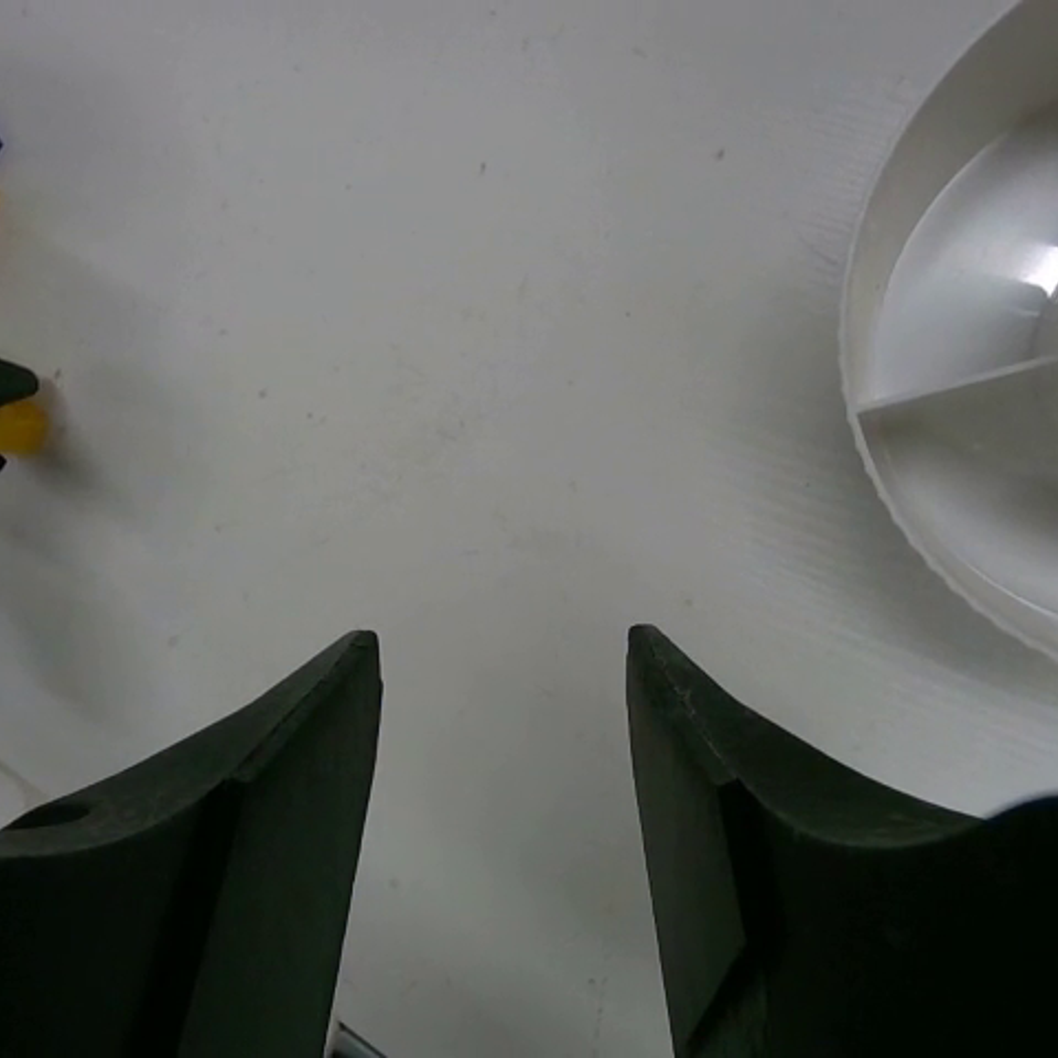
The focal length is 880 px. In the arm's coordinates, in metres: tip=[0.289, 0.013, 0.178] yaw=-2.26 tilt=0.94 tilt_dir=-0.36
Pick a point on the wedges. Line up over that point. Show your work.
Wedges: at (970, 287)
Going straight down, the gripper lands at: (708, 588)
Offset right in the picture ≈ 0.079 m
Offset up in the picture ≈ 0.085 m
Picture right, in the arm's axes = (cos(yaw), sin(yaw)) = (cos(-2.26), sin(-2.26)) = (-0.636, -0.772)
Picture up, in the arm's axes = (-sin(yaw), cos(yaw)) = (0.772, -0.636)
Move = offset right · picture right + offset up · picture up = 0.079 · (-0.636, -0.772) + 0.085 · (0.772, -0.636) = (0.015, -0.115) m
Target = tip + move = (0.289, 0.013) + (0.015, -0.115) = (0.304, -0.102) m
Length of the move = √(0.015² + (-0.115)²) = 0.116 m
Lined up before the move (within 0.02 m)? 0.116 ≥ 0.02, so no
